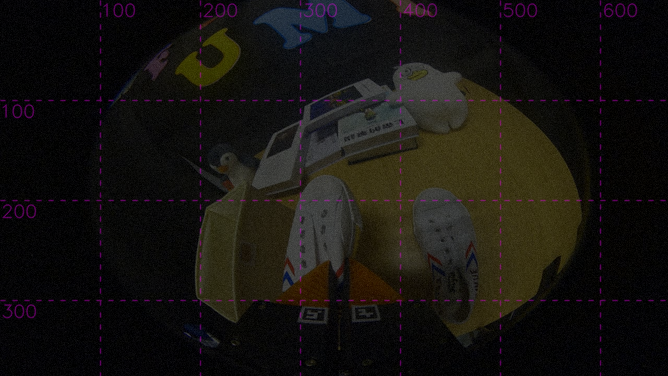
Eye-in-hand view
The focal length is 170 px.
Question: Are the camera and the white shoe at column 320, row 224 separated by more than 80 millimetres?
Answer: Yep

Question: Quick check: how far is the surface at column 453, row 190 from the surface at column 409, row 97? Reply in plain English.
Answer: They're about 230 millimetres apart.

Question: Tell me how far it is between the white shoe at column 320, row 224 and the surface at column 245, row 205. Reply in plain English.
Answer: Best guess: 153 millimetres.

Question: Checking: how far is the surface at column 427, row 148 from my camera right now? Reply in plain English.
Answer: 317 millimetres from the camera.

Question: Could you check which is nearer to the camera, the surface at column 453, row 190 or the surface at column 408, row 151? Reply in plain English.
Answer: It's the surface at column 453, row 190.

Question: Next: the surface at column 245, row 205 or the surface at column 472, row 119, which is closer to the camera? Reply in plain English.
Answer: The surface at column 245, row 205 is closer to the camera.

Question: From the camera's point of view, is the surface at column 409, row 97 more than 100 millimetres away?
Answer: Yep

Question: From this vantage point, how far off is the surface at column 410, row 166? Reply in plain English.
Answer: 317 millimetres from the camera.

